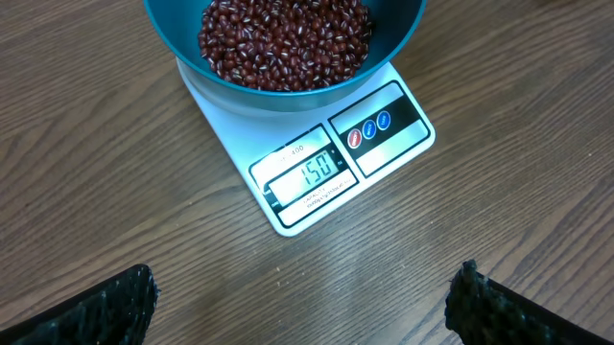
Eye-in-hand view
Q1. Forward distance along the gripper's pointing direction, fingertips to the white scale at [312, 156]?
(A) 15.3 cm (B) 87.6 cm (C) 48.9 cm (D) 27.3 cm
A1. (A)

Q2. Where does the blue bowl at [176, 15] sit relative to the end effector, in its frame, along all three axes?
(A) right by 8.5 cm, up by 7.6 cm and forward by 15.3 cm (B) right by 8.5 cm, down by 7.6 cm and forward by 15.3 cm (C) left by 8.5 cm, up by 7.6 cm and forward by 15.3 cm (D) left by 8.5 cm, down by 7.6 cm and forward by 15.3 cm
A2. (C)

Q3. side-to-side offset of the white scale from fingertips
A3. right by 0.3 cm

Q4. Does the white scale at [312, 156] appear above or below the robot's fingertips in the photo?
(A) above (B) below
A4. (A)

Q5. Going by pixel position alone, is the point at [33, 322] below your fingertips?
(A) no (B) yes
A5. (B)

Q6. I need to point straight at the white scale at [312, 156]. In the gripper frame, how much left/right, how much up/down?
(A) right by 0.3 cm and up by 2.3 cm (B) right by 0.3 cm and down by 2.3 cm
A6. (B)

